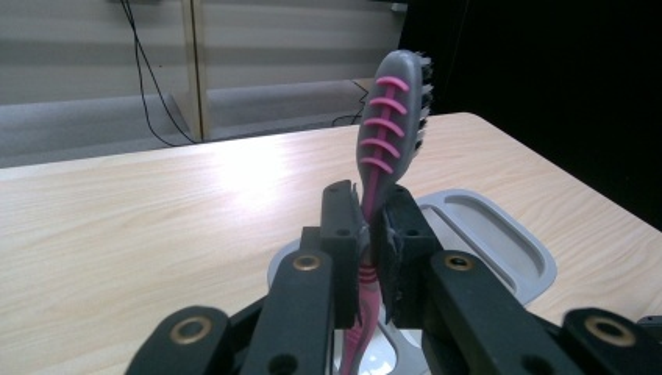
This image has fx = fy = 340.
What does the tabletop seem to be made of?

The tabletop seems to be made of light wood or a wood-look laminate.

Give the depth of pixel (242, 142) relative to the camera.

424 millimetres.

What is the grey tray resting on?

The grey tray is resting on the table.

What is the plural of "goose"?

The plural of "goose" is "geese".

Could you check which is nearer to the camera, the pink toothbrush at (387, 133) or pixel (131, 28)?

The pink toothbrush at (387, 133).

Which sits closer to the camera, pixel (281, 113) or pixel (100, 125), in this frame?

Pixel (100, 125).

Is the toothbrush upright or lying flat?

The toothbrush is upright, with its head at the top.

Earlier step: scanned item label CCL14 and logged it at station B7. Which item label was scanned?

The scanned item label was CCL14.

